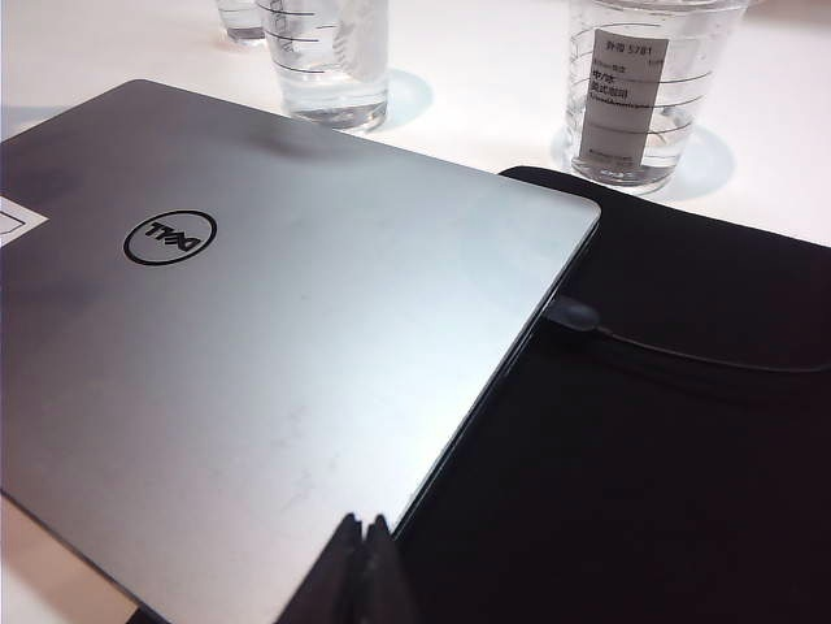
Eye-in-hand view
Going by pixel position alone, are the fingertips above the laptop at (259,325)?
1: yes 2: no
2
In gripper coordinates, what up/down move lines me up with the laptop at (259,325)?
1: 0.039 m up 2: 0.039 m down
2
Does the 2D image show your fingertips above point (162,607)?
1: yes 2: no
1
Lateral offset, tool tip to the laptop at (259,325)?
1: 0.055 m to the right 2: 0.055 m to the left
2
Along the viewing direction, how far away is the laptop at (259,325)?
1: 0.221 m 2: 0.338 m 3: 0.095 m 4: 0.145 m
1
